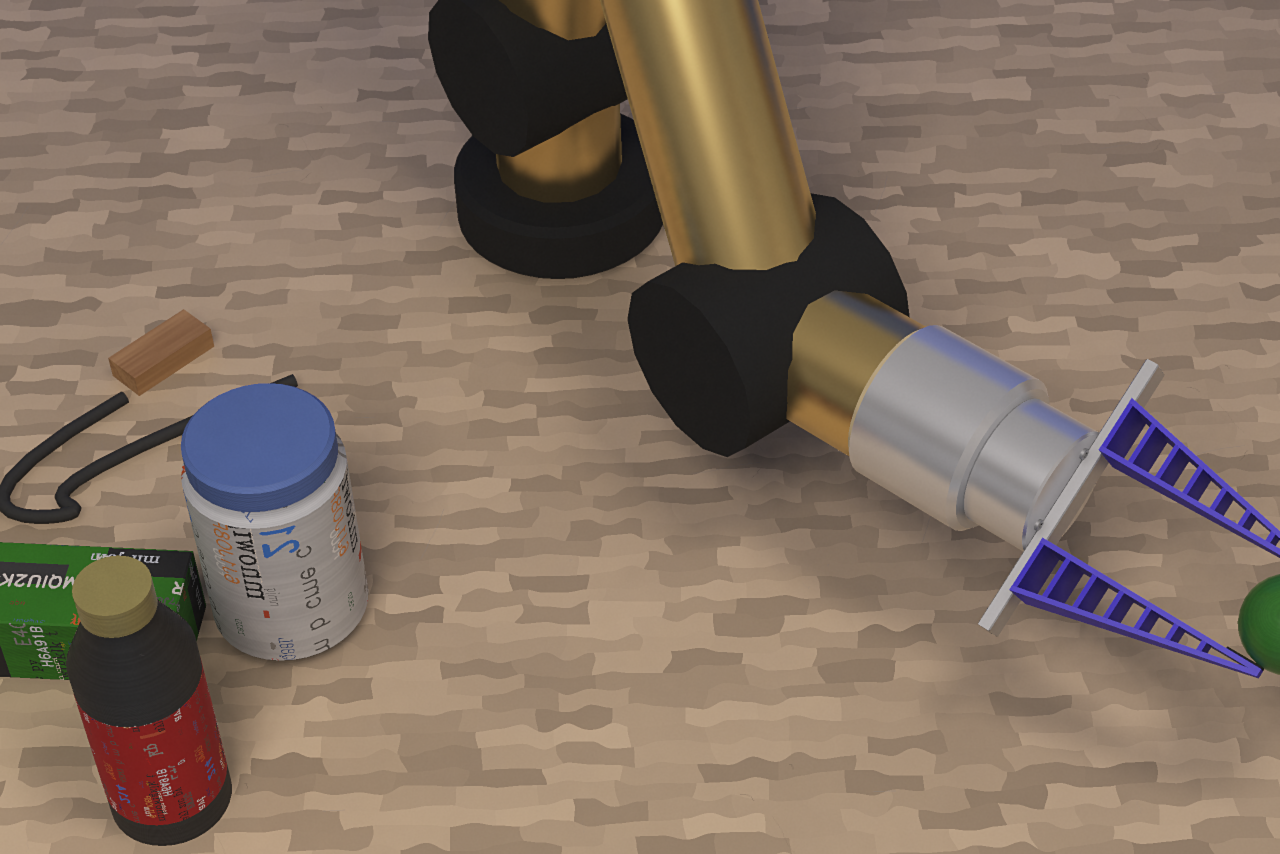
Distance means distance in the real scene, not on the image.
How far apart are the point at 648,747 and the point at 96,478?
12.15 inches

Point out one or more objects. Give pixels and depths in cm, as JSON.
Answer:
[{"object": "bottle", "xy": [145, 706], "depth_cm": 90.7}]

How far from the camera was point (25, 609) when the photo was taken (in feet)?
3.32

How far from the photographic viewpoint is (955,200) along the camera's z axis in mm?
1246

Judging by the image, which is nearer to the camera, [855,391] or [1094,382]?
[855,391]

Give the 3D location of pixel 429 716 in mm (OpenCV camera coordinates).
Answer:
(-91, 125, 1016)

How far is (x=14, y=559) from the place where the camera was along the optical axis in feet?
3.39

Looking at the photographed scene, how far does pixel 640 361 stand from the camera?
1044 mm

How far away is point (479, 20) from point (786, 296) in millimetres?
232

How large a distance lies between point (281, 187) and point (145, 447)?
0.20m

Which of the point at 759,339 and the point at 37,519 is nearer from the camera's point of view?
the point at 759,339

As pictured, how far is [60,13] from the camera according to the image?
4.536ft

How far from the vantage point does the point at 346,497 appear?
3.270 ft

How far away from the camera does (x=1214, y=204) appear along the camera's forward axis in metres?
1.24

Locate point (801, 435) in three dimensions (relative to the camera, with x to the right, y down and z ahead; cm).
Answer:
(7.7, 0.4, 112.8)

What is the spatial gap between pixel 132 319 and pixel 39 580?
0.21 metres

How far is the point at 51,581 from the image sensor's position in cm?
102.3

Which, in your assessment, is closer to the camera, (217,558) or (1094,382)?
(217,558)
